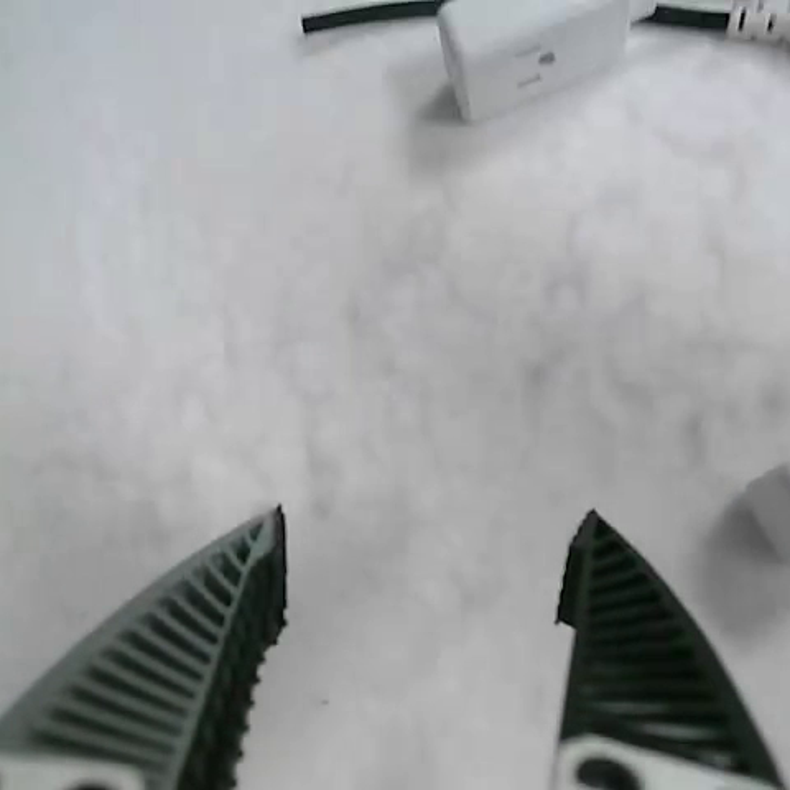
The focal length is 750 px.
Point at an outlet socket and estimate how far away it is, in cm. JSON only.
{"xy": [527, 48], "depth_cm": 18.1}
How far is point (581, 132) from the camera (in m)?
0.182
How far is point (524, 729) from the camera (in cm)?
15.7
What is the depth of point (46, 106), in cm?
22.5
